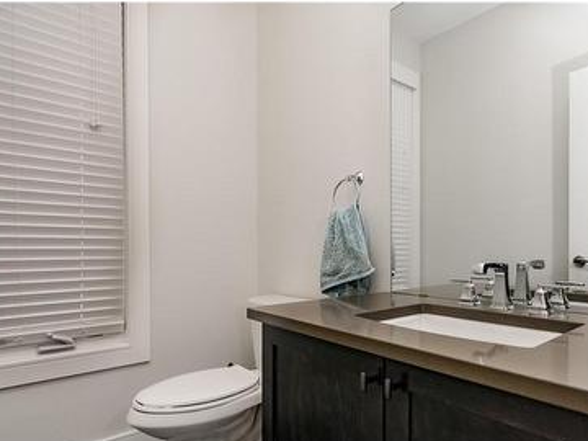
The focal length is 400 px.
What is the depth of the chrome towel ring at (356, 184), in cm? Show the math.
Endpoints: (358, 170), (358, 204)
Physical span: about 14.2 cm
Apparent span = 204 - 170 = 34 px
Depth = focal length * physical span / apparent span = 400 * 14.2 / 34 = 167.1 cm
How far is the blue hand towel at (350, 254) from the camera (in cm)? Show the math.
Endpoints: (345, 206), (344, 290)
Physical span: about 32.9 cm
Apparent span = sqrt((345 - 344)^2 + (290 - 206)^2) = 84 px
Depth = focal length * physical span / apparent span = 400 * 32.9 / 84 = 156.7 cm
